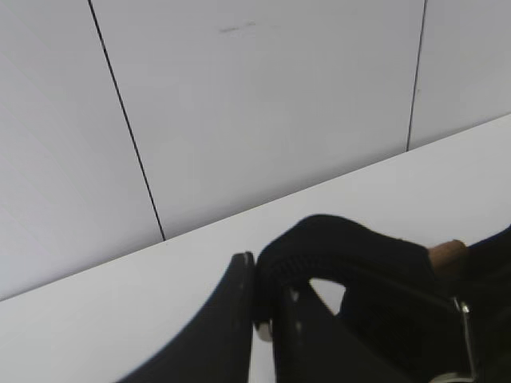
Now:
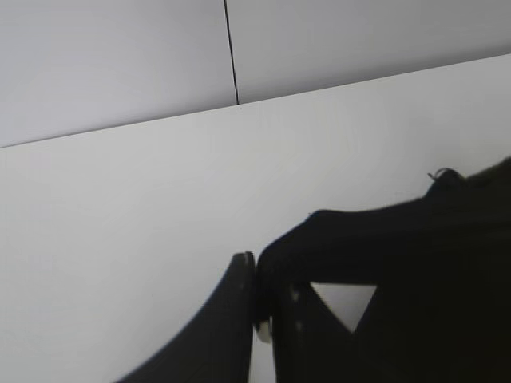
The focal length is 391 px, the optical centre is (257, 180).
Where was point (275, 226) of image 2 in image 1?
hidden
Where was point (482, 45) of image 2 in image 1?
[355, 146]
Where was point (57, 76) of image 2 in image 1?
out of view
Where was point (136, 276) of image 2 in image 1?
out of view
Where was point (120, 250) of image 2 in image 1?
out of view
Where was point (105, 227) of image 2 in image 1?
out of view
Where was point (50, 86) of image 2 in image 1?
out of view
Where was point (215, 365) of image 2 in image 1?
on the gripper
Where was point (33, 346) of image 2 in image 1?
out of view
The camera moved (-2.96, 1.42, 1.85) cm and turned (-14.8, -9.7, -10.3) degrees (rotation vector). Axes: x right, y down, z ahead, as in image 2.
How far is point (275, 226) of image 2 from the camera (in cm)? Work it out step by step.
Match in image 1: hidden, so can't triangulate
Depth by eye ≈ 35.0 cm
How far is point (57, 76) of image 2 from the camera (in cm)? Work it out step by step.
Match in image 1: out of view, so can't triangulate
Depth by eye ≈ 44.6 cm
